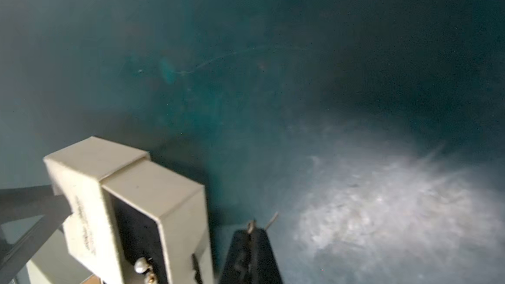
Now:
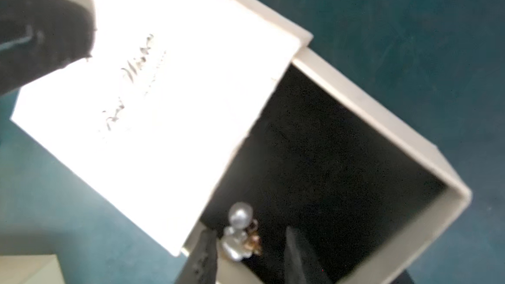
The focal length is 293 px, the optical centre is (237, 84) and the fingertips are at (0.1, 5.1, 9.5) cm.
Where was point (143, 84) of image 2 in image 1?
[84, 218]
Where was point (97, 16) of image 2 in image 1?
[67, 196]
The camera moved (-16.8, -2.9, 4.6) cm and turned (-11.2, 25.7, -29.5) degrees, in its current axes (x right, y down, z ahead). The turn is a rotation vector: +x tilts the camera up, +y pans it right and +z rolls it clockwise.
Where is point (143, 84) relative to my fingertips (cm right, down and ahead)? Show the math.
Match in image 1: (84, 218)
Lens distortion: small
Corrected for the turn = (84, 218) rotated by (11.2, -25.7, 29.5) degrees = (-198, 30)
Disparity in x = -198 - 143 = -341 px
Pixels from centre = -198 - 237 = -435 px
Depth = (focal length × move right - pixels from centre × move ahead) / disparity = (293 × (-16.8) - (-435) × 4.6) / (-341) = (-4922.4 - (-2001)) / (-341) = -2921.4 / (-341) = 8.6 cm
Right of the camera = (x - centre x) × depth / focal length = (143 - 237) × 8.6 / 293 = -2.8 cm
Down from the camera = (y - centre y) × depth / focal length = (84 - 84) × 8.6 / 293 = 0.0 cm
From the fingertips = (right, down, depth) - fingertips = (-2.8, 0.0, 8.6) - (0.1, 5.1, 9.5) = (-2.9, -5.1, -0.9) cm
Between the fingers? no
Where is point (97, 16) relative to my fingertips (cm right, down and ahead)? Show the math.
Match in image 1: (67, 196)
Lens distortion: small
Corrected for the turn = (67, 196) rotated by (11.2, -25.7, 29.5) degrees = (-222, -13)
Disparity in x = -222 - 97 = -319 px
Pixels from centre = -222 - 237 = -459 px
Depth = (focal length × move right - pixels from centre × move ahead) / disparity = (293 × (-16.8) - (-459) × 4.6) / (-319) = (-4922.4 - (-2111.4)) / (-319) = -2811 / (-319) = 8.8 cm
Right of the camera = (x - centre x) × depth / focal length = (97 - 237) × 8.8 / 293 = -4.2 cm
Down from the camera = (y - centre y) × depth / focal length = (16 - 84) × 8.8 / 293 = -2.0 cm
From the fingertips = (right, down, depth) - fingertips = (-4.2, -2.0, 8.8) - (0.1, 5.1, 9.5) = (-4.3, -7.1, -0.7) cm
Between the fingers? no
